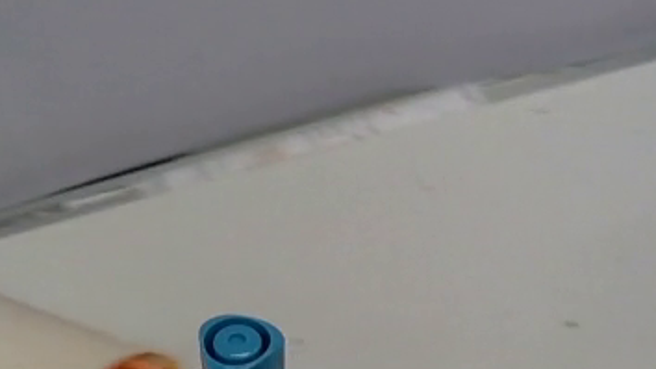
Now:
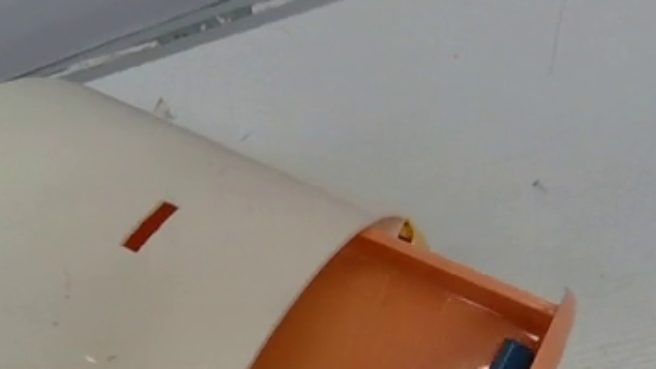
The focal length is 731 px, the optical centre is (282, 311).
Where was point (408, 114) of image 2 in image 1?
[194, 288]
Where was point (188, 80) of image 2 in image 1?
[6, 261]
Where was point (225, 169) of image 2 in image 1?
[20, 319]
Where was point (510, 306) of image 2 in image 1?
out of view
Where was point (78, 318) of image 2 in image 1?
out of view
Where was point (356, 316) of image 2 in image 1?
out of view
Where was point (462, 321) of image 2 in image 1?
out of view
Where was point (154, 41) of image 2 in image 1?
out of view
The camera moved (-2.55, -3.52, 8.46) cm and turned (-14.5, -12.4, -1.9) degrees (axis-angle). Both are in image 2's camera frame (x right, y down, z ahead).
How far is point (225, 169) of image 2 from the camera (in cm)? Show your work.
In image 1: (20, 319)
Lens distortion: small
Without the rotation = (20, 319) rotated by (14.5, 12.4, 1.9) degrees = (187, 128)
Shift in y = 128 - 169 = -41 px
Pixels from centre = 128 - 311 = -183 px
Depth = (focal length * move down - pixels from centre * move ahead) / shift = (731 * (-3.52) - (-183) * 8.46) / (-41) = (-2573.12 - (-1548.18)) / (-41) = -1024.94 / (-41) = 25.0 cm
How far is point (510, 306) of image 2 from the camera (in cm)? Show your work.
In image 1: out of view, so can't triangulate
Depth by eye ≈ 24.3 cm
